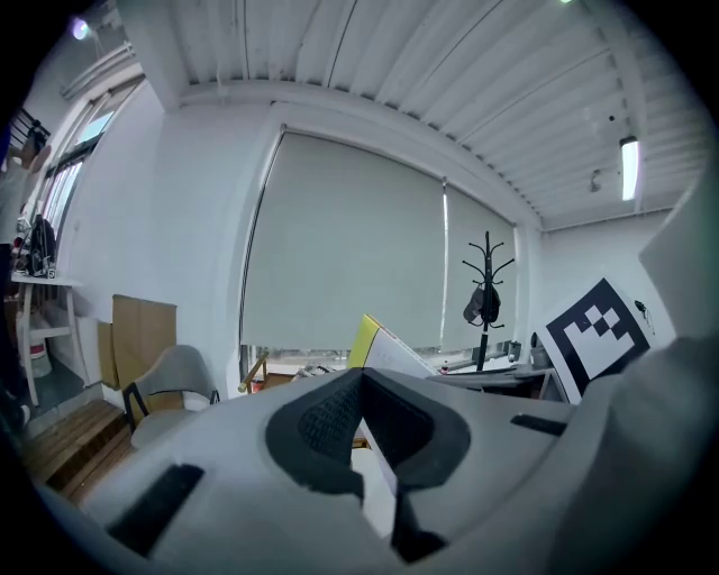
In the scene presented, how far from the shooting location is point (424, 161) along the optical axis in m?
1.440

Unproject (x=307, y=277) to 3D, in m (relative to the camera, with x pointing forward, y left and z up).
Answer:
(1.193, 0.377, 0.075)

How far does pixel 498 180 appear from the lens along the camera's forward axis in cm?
164.7

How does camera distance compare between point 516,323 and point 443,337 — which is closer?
point 443,337

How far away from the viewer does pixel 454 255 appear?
1.641 m

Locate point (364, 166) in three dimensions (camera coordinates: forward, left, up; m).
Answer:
(1.349, -0.046, 1.106)

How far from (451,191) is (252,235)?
2069 mm

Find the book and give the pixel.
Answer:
[383, 347]

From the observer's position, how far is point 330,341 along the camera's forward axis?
1232 mm

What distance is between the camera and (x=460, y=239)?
5.517 ft

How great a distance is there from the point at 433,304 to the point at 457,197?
1.343 metres

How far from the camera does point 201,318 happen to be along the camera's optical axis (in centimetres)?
79.1

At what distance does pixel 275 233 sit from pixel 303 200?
33.6 centimetres

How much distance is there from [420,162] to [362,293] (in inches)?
58.05

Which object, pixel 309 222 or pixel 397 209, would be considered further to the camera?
pixel 397 209

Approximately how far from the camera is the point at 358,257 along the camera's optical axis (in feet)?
4.316

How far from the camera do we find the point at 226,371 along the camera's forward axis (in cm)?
82.2

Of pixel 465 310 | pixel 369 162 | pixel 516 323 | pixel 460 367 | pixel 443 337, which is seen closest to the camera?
pixel 465 310
